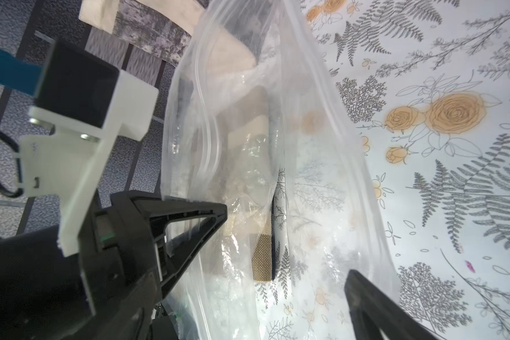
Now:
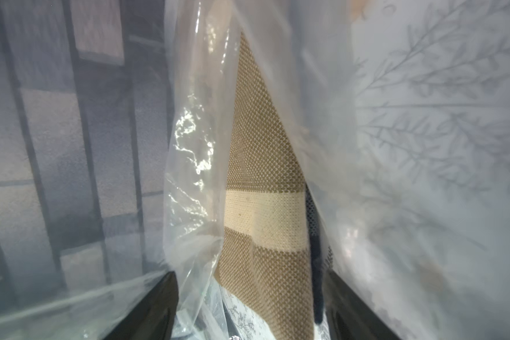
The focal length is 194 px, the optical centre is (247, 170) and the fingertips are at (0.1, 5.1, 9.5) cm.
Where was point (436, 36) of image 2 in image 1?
[309, 166]
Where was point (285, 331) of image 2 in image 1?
[260, 270]
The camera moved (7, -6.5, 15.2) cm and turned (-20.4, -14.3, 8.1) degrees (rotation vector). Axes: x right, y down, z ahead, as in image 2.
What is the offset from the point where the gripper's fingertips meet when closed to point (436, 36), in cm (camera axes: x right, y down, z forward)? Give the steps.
Same point in image 1: (309, 166)
Lens distortion: small
With the camera's turn undone = (309, 166) rotated by (20.4, 14.3, -8.1) degrees = (371, 72)
Disparity in x = 371 - 436 = -65 px
Pixels from centre = 371 - 247 = 124 px
Depth = (focal length * move right - pixels from centre * move ahead) / disparity = (194 * 7 - 124 * 15.2) / (-65) = (1358 - 1884.8) / (-65) = -526.8 / (-65) = 8.1 cm
Right of the camera ~ 7.9 cm
Down from the camera ~ -5.3 cm
From the fingertips = (right, down, depth) - fingertips = (7.9, -5.3, 8.1) - (0.1, 5.1, 9.5) = (7.8, -10.4, -1.4) cm
Is that point where the fingertips would close? no
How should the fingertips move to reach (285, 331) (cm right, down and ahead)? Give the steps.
Same point in image 1: (260, 270)
Lens distortion: small
With the camera's turn undone = (260, 270) rotated by (20.4, 14.3, -8.1) degrees = (315, 190)
Disparity in y = 190 - 331 = -141 px
Pixels from centre = 190 - 170 = 20 px
Depth = (focal length * move down - pixels from centre * move ahead) / disparity = (194 * (-6.5) - 20 * 15.2) / (-141) = (-1261 - 304) / (-141) = -1565 / (-141) = 11.1 cm
Right of the camera ~ 2.2 cm
Down from the camera ~ 8.6 cm
From the fingertips = (right, down, depth) - fingertips = (2.2, 8.6, 11.1) - (0.1, 5.1, 9.5) = (2.1, 3.5, 1.6) cm
Is that point where the fingertips would close? no
